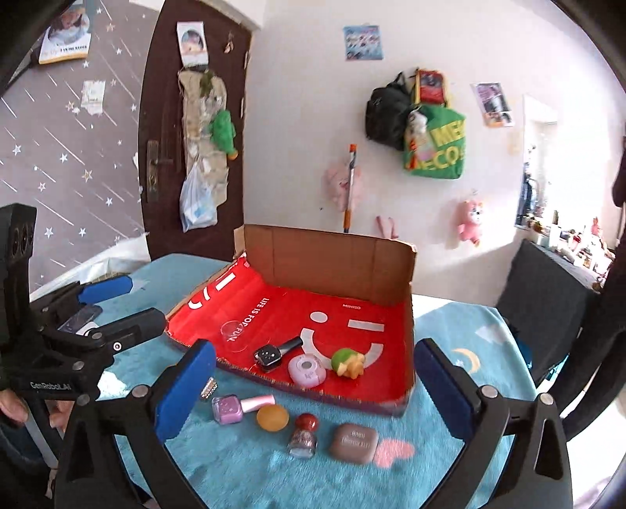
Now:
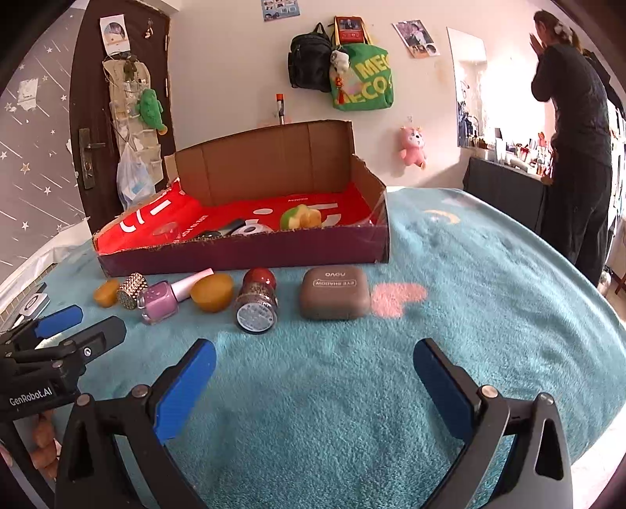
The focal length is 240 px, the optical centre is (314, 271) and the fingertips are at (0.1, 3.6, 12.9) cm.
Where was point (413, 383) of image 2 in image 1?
out of view
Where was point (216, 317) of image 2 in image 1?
[272, 436]
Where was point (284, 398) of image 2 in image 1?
[307, 501]
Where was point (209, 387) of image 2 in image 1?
[264, 484]
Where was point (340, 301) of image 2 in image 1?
[354, 457]
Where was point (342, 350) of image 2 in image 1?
[346, 482]
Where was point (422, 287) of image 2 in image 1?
[413, 448]
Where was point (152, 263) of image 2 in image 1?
[221, 366]
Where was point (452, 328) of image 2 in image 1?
[414, 485]
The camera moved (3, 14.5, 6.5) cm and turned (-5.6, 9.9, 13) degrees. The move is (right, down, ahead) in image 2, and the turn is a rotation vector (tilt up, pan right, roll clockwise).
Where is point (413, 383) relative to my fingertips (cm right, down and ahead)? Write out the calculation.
In image 1: out of view, so can't triangulate
Depth ≈ 11.2 cm
Right of the camera ≈ 5.4 cm
Down from the camera ≈ 6.0 cm
From the fingertips = (right, down, depth) - fingertips = (5.4, 6.0, 11.2) - (0.1, 3.6, 12.9) = (5.3, 2.4, -1.7) cm
Would the fingertips close on that exact spot? no
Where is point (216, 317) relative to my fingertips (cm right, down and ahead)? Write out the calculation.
In image 1: (272, 436)
Lens distortion: too large to triangulate
Depth ≈ 17.4 cm
Right of the camera ≈ -7.6 cm
Down from the camera ≈ 3.5 cm
From the fingertips = (right, down, depth) - fingertips = (-7.6, 3.5, 17.4) - (0.1, 3.6, 12.9) = (-7.7, -0.1, 4.5) cm
Would the fingertips close on that exact spot? no
